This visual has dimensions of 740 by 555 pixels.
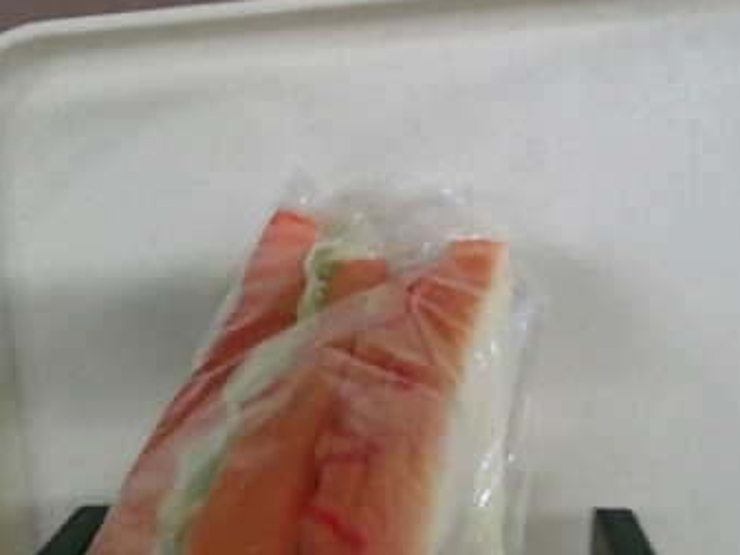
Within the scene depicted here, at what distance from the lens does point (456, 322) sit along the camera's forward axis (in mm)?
152

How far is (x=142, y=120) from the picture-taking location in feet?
0.641

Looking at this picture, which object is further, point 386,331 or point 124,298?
point 124,298

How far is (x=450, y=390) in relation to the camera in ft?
0.466

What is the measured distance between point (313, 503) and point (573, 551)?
9.3cm

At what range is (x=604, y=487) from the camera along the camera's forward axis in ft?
0.633

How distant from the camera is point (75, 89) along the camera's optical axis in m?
0.196

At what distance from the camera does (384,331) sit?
0.487 ft

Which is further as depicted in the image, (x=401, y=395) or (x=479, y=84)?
(x=479, y=84)

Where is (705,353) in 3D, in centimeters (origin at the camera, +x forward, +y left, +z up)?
(18.8, -7.6, -1.7)

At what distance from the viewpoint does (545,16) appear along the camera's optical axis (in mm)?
184

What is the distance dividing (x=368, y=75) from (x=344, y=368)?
0.076 m

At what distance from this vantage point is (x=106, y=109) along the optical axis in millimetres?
196

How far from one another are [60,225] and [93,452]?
53 millimetres

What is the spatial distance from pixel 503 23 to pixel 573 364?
7.8 cm

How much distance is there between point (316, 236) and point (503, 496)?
72 mm

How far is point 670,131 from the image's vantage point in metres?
0.184

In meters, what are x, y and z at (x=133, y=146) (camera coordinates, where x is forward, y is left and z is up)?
(0.196, 0.053, 0.030)

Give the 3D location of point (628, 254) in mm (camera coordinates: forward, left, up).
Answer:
(187, -58, 5)

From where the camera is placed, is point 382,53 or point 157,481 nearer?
point 157,481

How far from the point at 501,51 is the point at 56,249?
0.363ft
